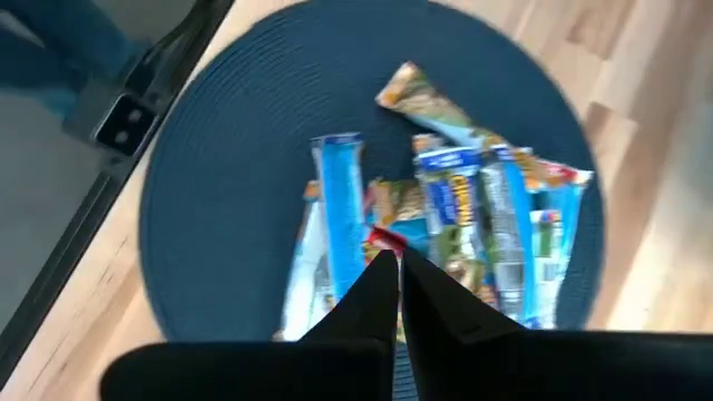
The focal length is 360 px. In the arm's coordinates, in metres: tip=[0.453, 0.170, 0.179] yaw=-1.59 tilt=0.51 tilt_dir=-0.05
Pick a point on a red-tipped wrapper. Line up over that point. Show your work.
Red-tipped wrapper: at (383, 238)
Spot straight below the gripper: (370, 259)
Gap right in the picture ≈ 0.009 m
Gap up in the picture ≈ 0.015 m
Picture right, in the arm's axes = (cos(yaw), sin(yaw)) = (cos(-1.59), sin(-1.59)) = (-0.019, -1.000)
Picture up, in the arm's axes = (-sin(yaw), cos(yaw)) = (1.000, -0.019)
Move = gap right * picture right + gap up * picture up = 0.009 * (-0.019, -1.000) + 0.015 * (1.000, -0.019) = (0.015, -0.009) m
Goal = tip + move = (0.453, 0.170) + (0.015, -0.009) = (0.468, 0.161) m
Length of the move = sqrt(0.015^2 + (-0.009)^2) = 0.017 m
Lined up already (within 0.02 m)? 0.017 < 0.02, so yes
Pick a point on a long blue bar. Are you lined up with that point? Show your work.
Long blue bar: at (338, 212)
Spot straight below the gripper: (370, 259)
Gap right in the picture ≈ -0.026 m
Gap up in the picture ≈ 0.035 m
Picture right, in the arm's axes = (cos(yaw), sin(yaw)) = (cos(-1.59), sin(-1.59)) = (-0.019, -1.000)
Picture up, in the arm's axes = (-sin(yaw), cos(yaw)) = (1.000, -0.019)
Move = gap right * picture right + gap up * picture up = -0.026 * (-0.019, -1.000) + 0.035 * (1.000, -0.019) = (0.035, 0.025) m
Goal = tip + move = (0.453, 0.170) + (0.035, 0.025) = (0.488, 0.195) m
Length of the move = sqrt(0.035^2 + 0.025^2) = 0.043 m
Lined up (within 0.02 m)? 0.043 >= 0.02, so no
